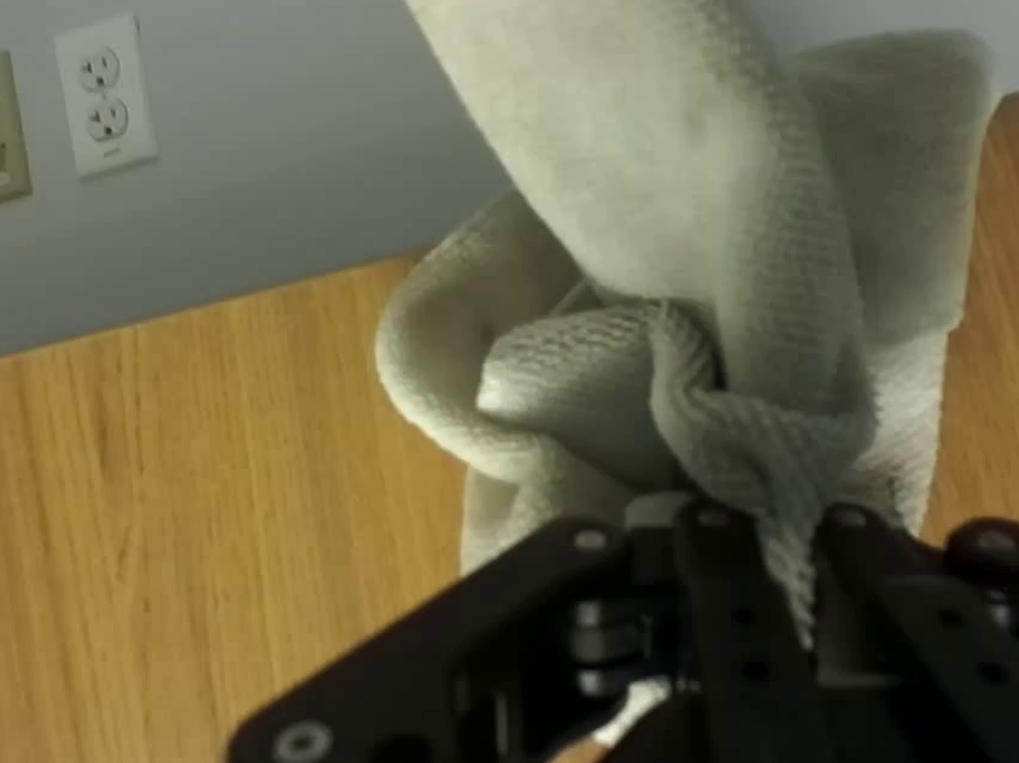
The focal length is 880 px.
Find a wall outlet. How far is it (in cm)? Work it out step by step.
Location: (105, 95)
Edges: (93, 22), (119, 167)
Size in the image = √((119 - 93)² + (167 - 22)²) = 147 px
Physical size ≈ 11.8 cm
Distance from the camera = focal length × physical size / size in the image = 880 × 11.8 / 147 = 70.6 cm
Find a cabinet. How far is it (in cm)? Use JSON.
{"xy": [86, 530], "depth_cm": 23.7}
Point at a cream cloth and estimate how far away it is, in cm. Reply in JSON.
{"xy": [630, 110], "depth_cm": 14.8}
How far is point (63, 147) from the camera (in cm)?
68.4
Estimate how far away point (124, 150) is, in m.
0.672
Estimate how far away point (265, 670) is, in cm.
22.5
